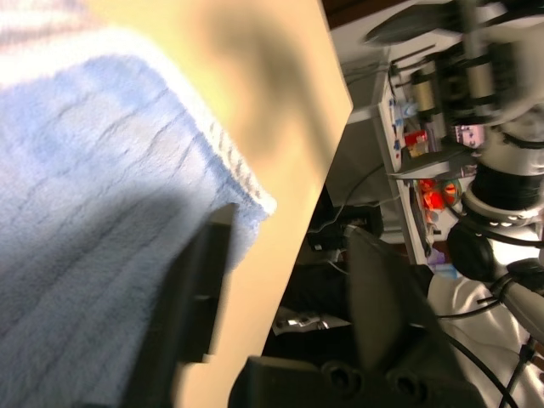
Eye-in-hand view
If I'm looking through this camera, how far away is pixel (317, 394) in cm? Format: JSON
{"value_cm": 5.7}
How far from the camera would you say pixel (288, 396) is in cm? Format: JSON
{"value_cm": 5.6}
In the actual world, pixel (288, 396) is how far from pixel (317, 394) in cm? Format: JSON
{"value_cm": 0.5}
